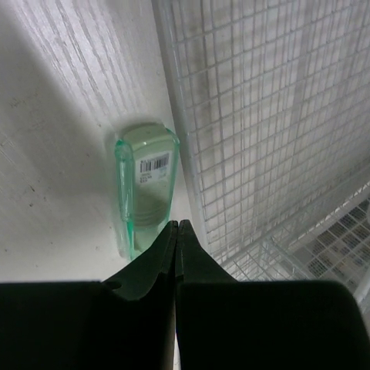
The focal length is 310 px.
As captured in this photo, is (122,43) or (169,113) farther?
(169,113)

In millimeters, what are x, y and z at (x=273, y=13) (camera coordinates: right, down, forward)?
(36, -71, 124)

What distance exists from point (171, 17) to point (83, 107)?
1.69 inches

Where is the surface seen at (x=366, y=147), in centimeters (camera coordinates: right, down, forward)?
(15.7, -3.2, 26.0)

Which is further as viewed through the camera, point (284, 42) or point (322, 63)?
point (322, 63)

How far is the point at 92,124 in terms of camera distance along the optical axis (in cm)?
11.2

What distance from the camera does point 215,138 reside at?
15.1 centimetres

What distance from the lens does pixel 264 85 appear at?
147 millimetres

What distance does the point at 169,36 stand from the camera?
107 millimetres

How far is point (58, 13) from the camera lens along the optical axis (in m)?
0.086

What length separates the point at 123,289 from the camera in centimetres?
7.0

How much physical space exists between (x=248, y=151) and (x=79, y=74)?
10.3 cm

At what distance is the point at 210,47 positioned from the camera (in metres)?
0.118

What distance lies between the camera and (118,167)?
12.2 centimetres

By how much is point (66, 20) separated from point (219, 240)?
166 millimetres

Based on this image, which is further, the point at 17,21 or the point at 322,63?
the point at 322,63

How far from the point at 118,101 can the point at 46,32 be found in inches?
1.27

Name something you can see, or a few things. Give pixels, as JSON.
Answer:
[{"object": "clear green case", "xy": [146, 184]}]
